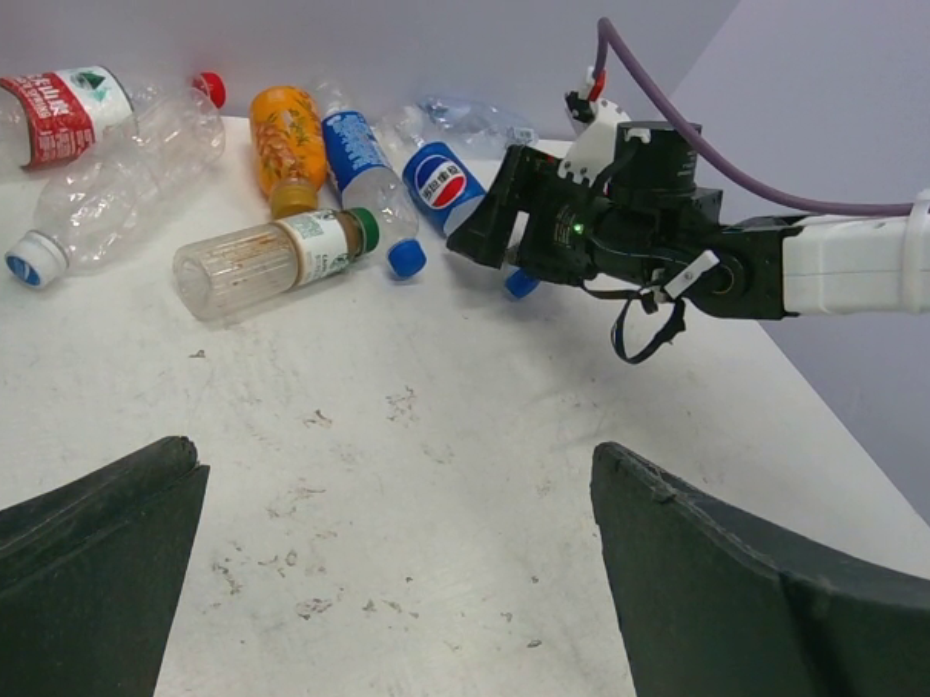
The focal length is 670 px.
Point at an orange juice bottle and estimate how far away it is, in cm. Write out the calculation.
Location: (286, 118)
Edges: (256, 156), (323, 145)
Span in pixels = sqrt((323 - 256)^2 + (156 - 145)^2) = 68 px
True span: about 5.7 cm
Distance = focal length * true span / span in pixels = 670 * 5.7 / 68 = 56.2 cm
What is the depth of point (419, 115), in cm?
71.2
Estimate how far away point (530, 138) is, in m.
0.787
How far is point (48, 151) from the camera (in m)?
0.487
